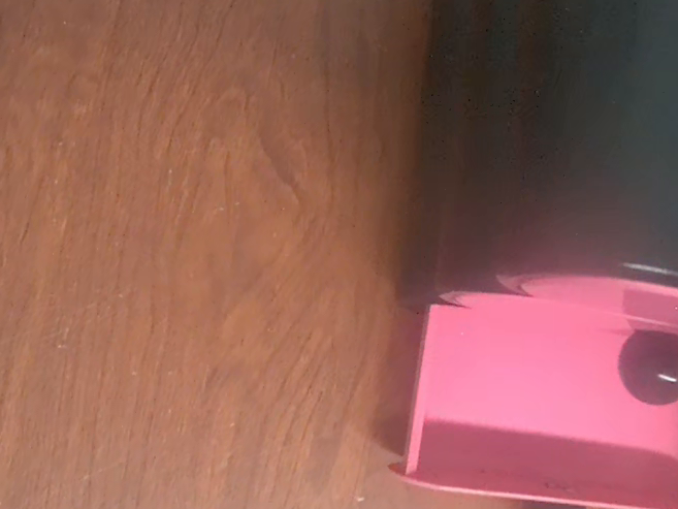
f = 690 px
depth of point (590,444) relative to point (642,26), how much more -> 6.7 inches
From the camera's point of view, is point (547,289) or point (559,348) farther away? -> Point (559,348)
Distance of point (537,205) from the lens? -> 8.0 inches
Camera distance of point (237,6)? -> 14.2 inches
Guess how far point (473,383) is from the lens. -> 14.0 inches
